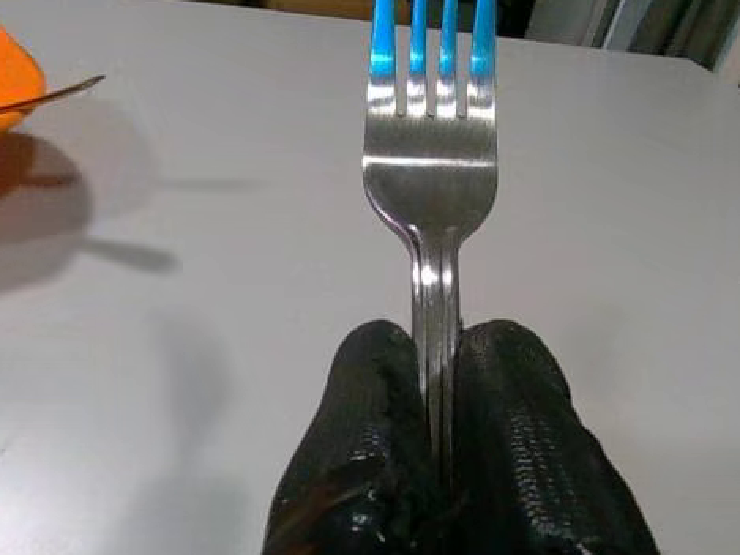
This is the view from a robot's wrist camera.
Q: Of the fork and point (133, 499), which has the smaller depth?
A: Of the fork and point (133, 499), the shallower in depth is the fork.
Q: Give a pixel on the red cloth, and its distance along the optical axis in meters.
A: I'd need a view that shows the red cloth, and this one doesn't.
